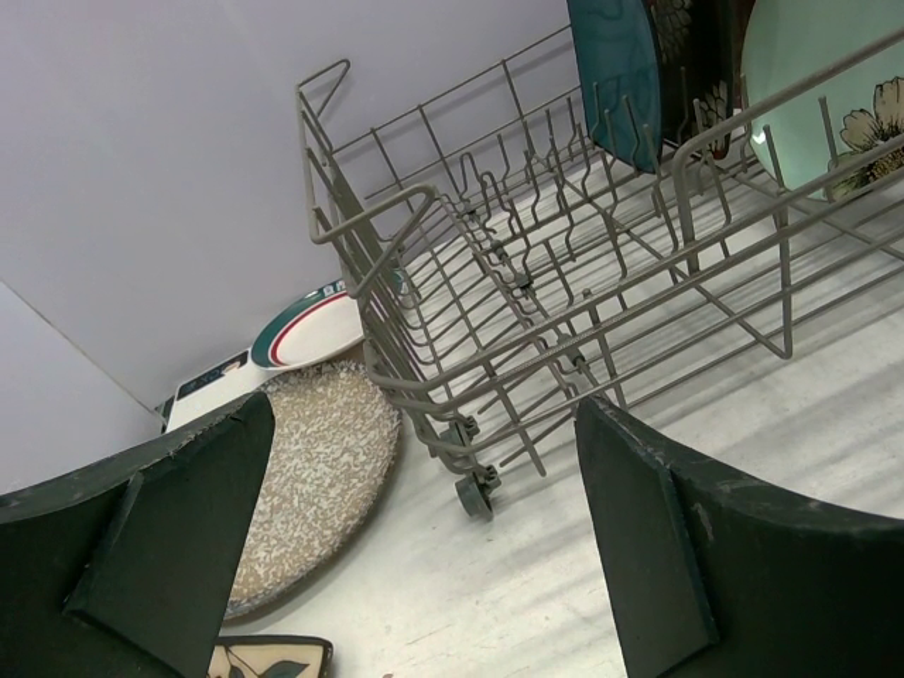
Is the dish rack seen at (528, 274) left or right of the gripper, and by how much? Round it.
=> Just about 3 inches to the right.
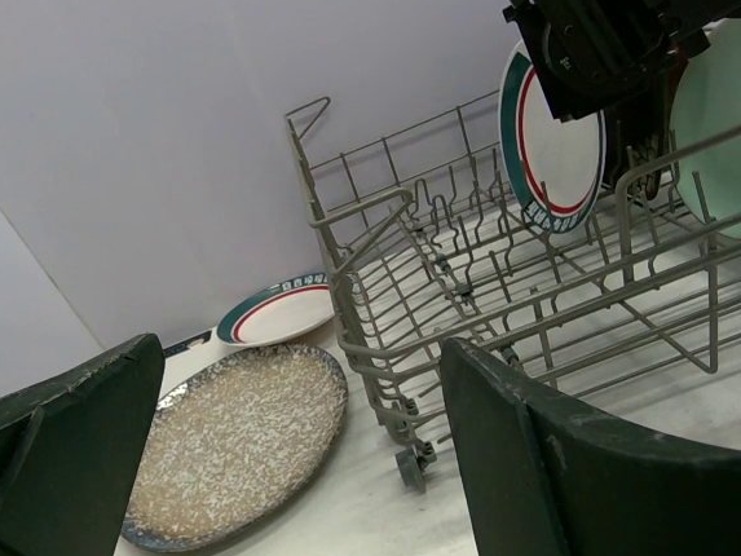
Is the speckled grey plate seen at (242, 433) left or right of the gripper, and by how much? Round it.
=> Just about 3 inches to the left.
